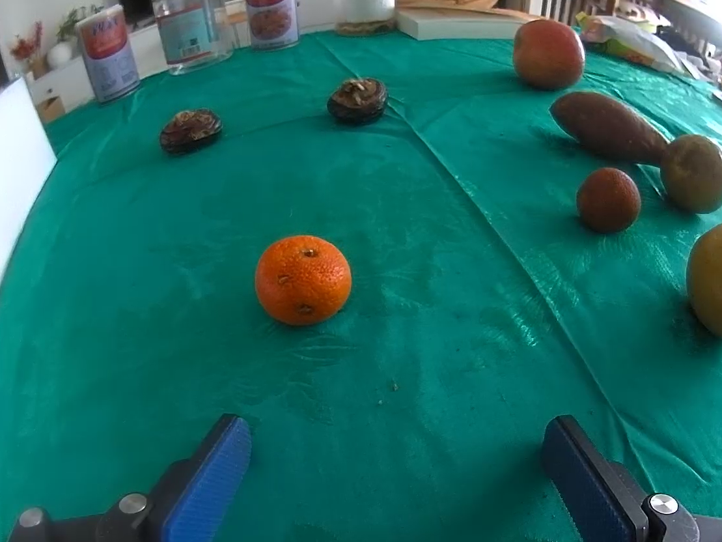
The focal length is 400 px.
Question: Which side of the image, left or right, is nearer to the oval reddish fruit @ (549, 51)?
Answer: right

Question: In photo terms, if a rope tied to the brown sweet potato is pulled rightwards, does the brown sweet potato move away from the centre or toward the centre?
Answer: away from the centre

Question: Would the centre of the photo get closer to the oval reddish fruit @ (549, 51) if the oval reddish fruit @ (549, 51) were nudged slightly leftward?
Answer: yes

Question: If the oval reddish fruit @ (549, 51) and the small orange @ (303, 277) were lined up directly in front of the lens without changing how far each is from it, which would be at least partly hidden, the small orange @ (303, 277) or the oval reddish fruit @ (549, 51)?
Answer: the oval reddish fruit

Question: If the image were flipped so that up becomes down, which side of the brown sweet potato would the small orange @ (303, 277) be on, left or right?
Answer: left

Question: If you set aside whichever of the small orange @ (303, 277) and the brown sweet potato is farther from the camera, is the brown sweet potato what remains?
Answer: no

